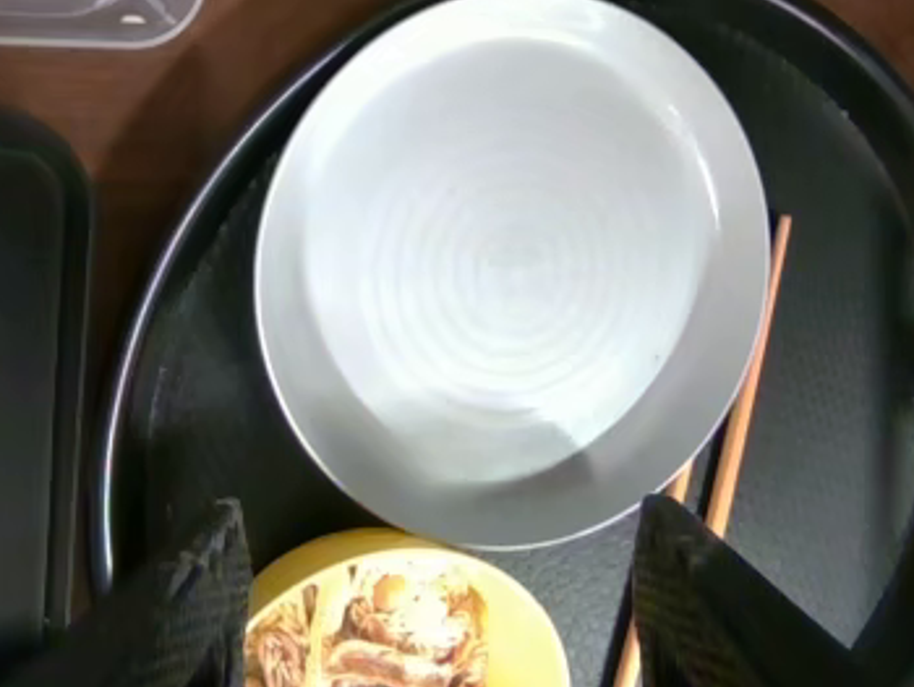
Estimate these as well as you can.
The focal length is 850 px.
What is the separation between the fingertips and the plate @ [513, 254] in millimetres? A rough figure will do.
The plate @ [513, 254] is 209 millimetres away.
What is the separation between the fingertips and the black tray @ [873, 445] in millimetres? A rough figure will do.
The black tray @ [873, 445] is 332 millimetres away.
